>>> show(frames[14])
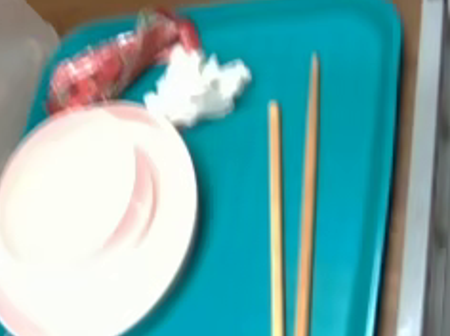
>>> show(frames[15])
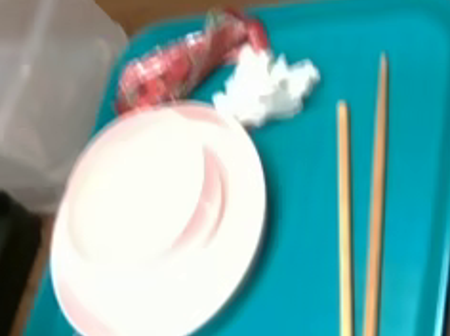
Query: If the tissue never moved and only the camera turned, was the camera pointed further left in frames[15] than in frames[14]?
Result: yes
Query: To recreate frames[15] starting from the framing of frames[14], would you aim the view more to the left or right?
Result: left
